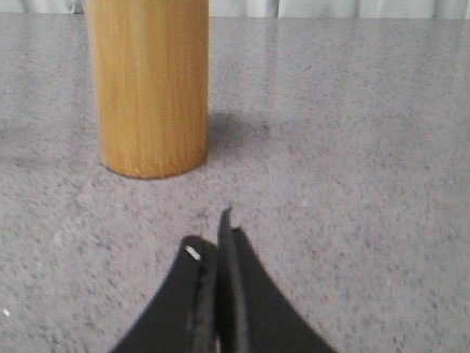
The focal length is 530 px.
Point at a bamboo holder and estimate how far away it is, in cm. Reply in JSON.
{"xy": [147, 14], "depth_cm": 31.4}
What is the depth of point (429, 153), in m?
0.395
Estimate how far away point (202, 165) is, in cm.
38.3
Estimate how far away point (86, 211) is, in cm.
33.3
